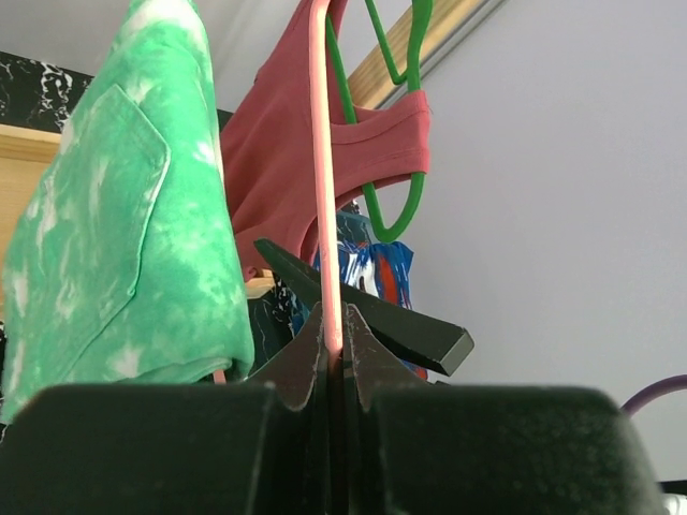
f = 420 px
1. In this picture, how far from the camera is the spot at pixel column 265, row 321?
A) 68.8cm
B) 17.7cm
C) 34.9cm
A) 68.8cm
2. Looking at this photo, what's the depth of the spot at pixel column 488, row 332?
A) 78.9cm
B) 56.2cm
A) 78.9cm
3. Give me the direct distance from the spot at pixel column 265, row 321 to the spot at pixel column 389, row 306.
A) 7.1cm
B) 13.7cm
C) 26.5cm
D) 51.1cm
D) 51.1cm
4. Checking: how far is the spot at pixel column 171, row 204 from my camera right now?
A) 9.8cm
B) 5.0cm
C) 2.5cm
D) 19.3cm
D) 19.3cm
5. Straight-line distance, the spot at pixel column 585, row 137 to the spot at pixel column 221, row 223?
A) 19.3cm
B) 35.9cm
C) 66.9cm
C) 66.9cm
